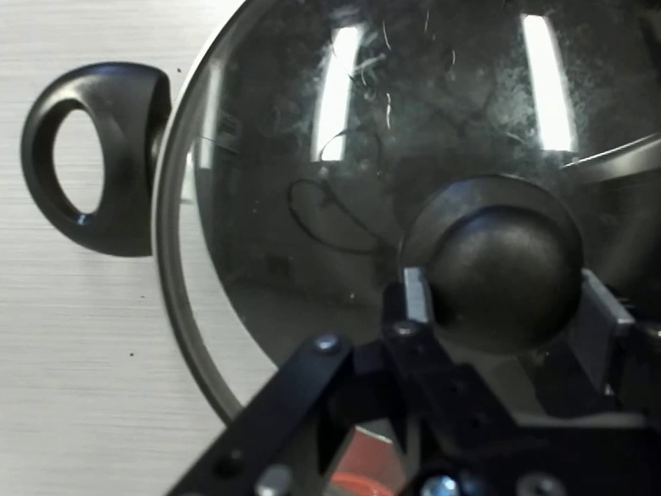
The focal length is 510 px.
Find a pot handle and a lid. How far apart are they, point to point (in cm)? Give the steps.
Pot handle: at (118, 91), depth ≈ 20.7 cm
Lid: at (501, 139), depth ≈ 20.0 cm
Difference across the image ≈ 15.4 cm
Depth difference = 20.7 − 20.0 = 0.7 cm
Straight-line distance = √(difference across the image² + depth difference²) = √(15.4² + 0.7²) = 15.4 cm
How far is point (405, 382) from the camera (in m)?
0.107
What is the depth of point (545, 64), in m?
0.194
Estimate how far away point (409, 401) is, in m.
0.104
